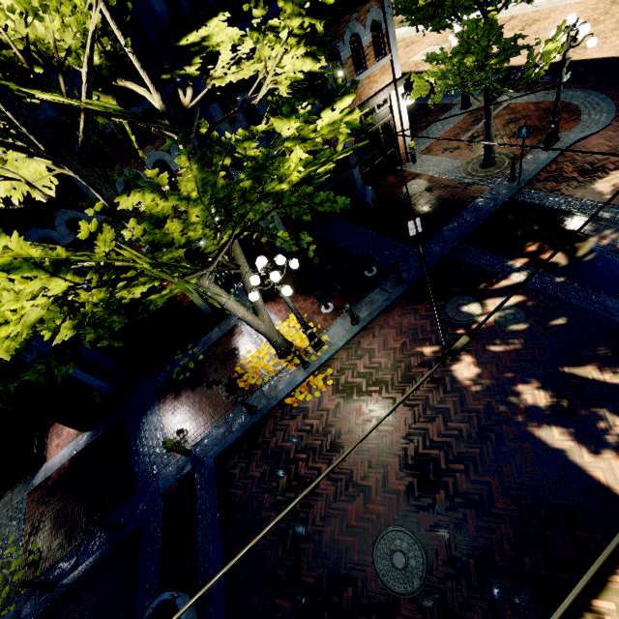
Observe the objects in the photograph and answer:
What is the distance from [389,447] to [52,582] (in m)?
9.21

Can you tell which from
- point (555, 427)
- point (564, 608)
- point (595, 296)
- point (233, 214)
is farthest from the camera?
point (595, 296)

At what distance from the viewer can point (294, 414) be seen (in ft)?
28.0

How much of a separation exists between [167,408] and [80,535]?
3.79 m

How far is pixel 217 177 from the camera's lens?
480 centimetres

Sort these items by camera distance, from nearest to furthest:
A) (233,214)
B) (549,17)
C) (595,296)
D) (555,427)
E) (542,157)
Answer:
(233,214)
(555,427)
(595,296)
(542,157)
(549,17)

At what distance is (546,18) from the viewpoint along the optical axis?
746 inches

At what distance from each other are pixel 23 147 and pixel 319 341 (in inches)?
288

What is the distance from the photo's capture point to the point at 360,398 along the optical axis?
319 inches

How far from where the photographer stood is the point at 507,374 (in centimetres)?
711

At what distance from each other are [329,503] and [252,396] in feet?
12.0

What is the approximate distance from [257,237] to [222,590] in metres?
10.8

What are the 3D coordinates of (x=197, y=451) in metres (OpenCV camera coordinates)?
(-3.18, 4.03, 8.80)

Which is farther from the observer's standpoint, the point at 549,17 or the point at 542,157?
the point at 549,17

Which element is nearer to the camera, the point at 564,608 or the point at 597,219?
the point at 564,608

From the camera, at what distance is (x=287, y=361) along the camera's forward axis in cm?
960

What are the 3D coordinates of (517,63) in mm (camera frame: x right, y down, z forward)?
(11238, -13272, 16688)

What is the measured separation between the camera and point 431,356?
8.08m

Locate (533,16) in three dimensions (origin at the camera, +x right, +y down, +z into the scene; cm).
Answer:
(1443, -1886, 1995)

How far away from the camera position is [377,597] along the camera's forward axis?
18.4 ft

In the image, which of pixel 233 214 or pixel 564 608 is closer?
pixel 564 608

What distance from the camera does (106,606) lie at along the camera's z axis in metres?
7.25

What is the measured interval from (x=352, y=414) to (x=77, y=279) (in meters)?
6.43
